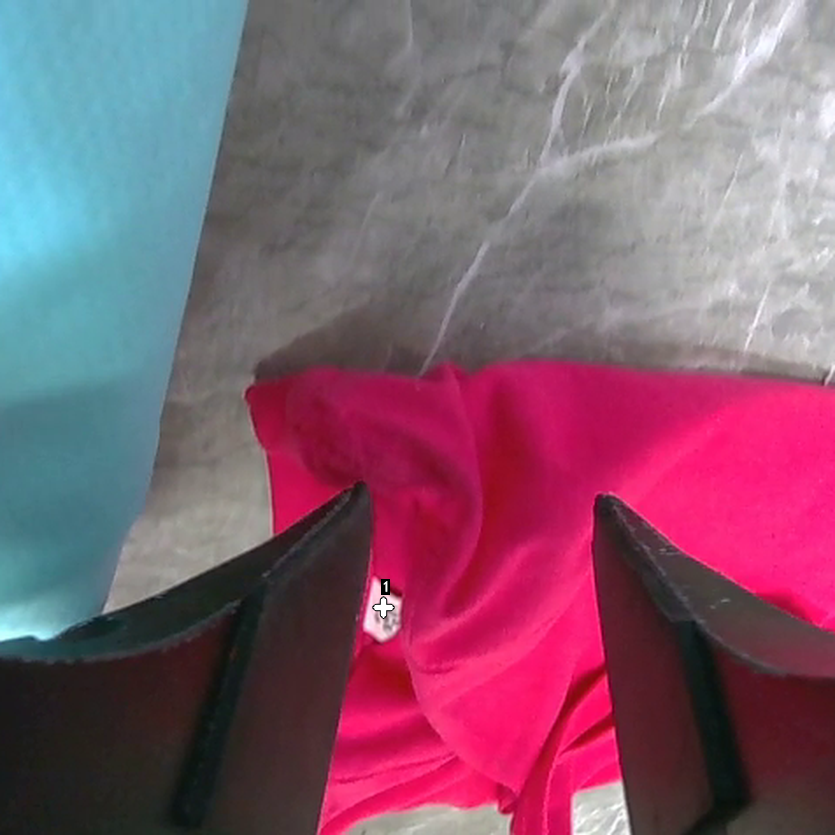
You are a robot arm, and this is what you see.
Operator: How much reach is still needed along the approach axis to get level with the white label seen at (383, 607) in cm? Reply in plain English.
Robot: Close to 1.1 centimetres.
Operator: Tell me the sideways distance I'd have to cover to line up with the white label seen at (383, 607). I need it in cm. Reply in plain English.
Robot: Roughly 3.3 centimetres left.
